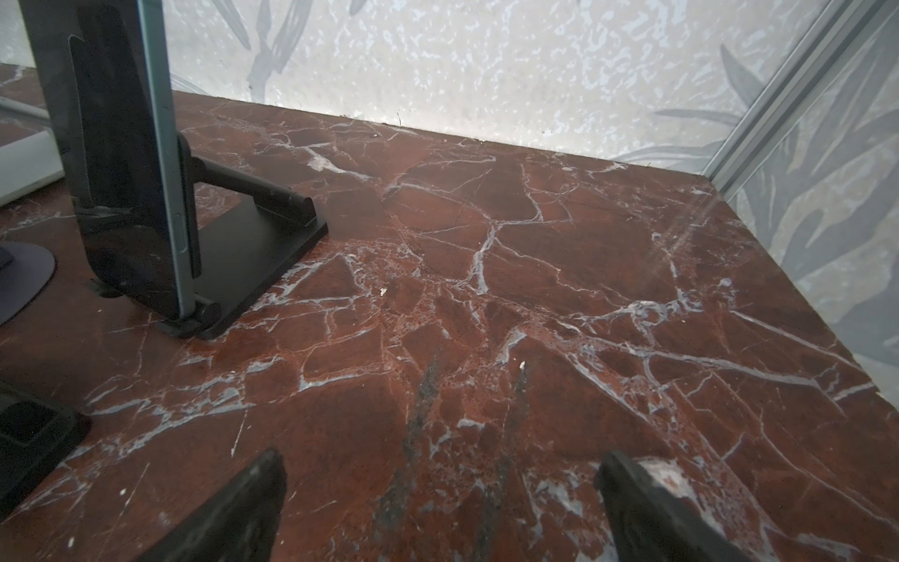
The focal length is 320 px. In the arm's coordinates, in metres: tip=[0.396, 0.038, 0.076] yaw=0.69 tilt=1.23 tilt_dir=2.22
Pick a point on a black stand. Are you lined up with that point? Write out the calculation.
Black stand: at (248, 247)
Where the gripper would land if it went straight down: (420, 512)
Offset right in the image ≈ -0.125 m
Offset up in the image ≈ 0.144 m
Image right, in the arm's axes = (cos(yaw), sin(yaw)) = (cos(0.69), sin(0.69)) = (0.771, 0.637)
Image up, in the arm's axes = (-sin(yaw), cos(yaw)) = (-0.637, 0.771)
Move = offset right × image right + offset up × image up = -0.125 × (0.771, 0.637) + 0.144 × (-0.637, 0.771) = (-0.188, 0.031) m
Goal = tip + move = (0.396, 0.038) + (-0.188, 0.031) = (0.208, 0.069) m
Distance to move = √((-0.188)² + 0.031²) = 0.191 m
Lined up (within 0.02 m)? 0.191 ≥ 0.02, so no
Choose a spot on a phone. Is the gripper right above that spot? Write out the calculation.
Phone: at (98, 41)
Where the gripper would land if it went straight down: (420, 512)
Offset right in the image ≈ -0.131 m
Offset up in the image ≈ 0.116 m
Image right, in the arm's axes = (cos(yaw), sin(yaw)) = (cos(0.69), sin(0.69)) = (0.771, 0.637)
Image up, in the arm's axes = (-sin(yaw), cos(yaw)) = (-0.637, 0.771)
Move = offset right × image right + offset up × image up = -0.131 × (0.771, 0.637) + 0.116 × (-0.637, 0.771) = (-0.175, 0.006) m
Goal = tip + move = (0.396, 0.038) + (-0.175, 0.006) = (0.221, 0.044) m
Distance to move = √((-0.175)² + 0.006²) = 0.175 m
Lined up (within 0.02 m)? 0.175 ≥ 0.02, so no
